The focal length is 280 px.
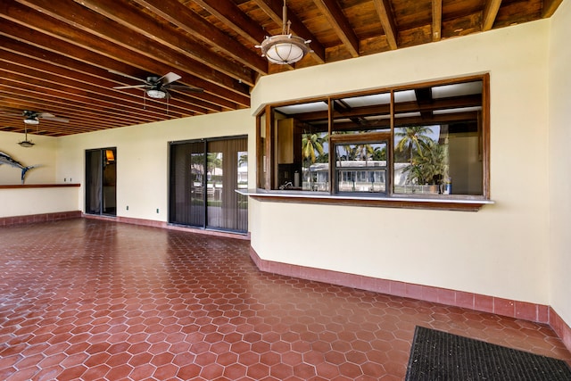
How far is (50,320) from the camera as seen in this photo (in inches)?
105

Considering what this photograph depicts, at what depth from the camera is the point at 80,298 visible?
10.3ft

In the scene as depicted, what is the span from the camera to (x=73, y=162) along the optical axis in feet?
31.5

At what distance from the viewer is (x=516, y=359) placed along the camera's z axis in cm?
215

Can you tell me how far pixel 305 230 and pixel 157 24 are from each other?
3.00 m

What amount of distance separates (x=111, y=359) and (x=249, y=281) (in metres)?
1.82

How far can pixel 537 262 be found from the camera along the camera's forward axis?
2.74 meters

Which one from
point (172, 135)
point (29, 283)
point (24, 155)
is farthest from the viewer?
point (24, 155)

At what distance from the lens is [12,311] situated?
283 centimetres

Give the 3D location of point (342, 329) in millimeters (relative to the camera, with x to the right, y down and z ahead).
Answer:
(517, 1269, 2557)

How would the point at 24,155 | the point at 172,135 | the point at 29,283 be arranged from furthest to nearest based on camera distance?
the point at 24,155 → the point at 172,135 → the point at 29,283

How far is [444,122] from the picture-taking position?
13.4 ft

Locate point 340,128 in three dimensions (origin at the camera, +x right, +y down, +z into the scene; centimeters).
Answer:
(74, -84, 377)

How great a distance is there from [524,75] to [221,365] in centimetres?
377

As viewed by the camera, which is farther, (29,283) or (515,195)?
(29,283)

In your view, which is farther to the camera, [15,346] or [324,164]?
[324,164]

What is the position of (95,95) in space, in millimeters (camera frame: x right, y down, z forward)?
(-3562, -1785, 5242)

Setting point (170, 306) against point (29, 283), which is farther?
point (29, 283)

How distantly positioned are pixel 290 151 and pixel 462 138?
8.58 feet

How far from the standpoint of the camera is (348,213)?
356 cm

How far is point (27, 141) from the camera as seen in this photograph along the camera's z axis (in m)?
8.59

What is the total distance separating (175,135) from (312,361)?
6629 millimetres

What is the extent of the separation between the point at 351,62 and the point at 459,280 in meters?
2.86
